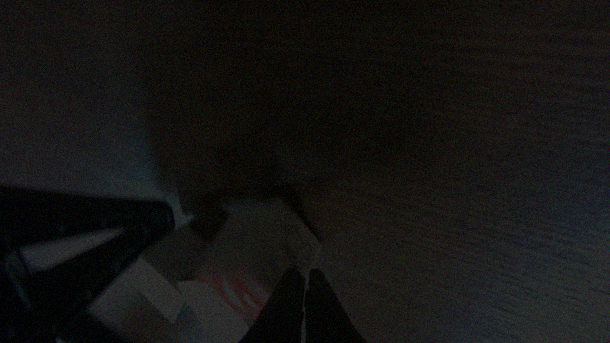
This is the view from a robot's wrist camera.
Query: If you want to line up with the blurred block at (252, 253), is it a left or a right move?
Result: left
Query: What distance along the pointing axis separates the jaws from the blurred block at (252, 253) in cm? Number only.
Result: 1.0
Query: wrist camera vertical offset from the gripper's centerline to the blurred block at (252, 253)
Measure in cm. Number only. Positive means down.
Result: -0.4
